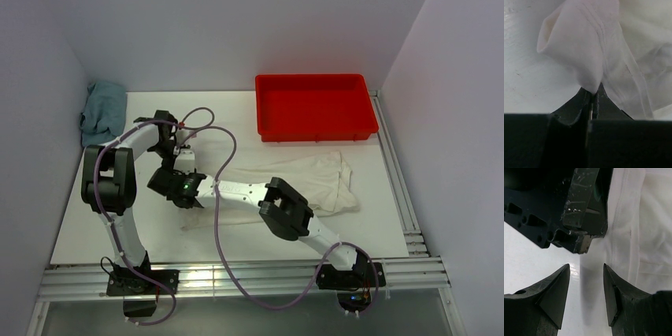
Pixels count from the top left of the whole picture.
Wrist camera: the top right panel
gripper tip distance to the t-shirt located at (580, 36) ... 2 in
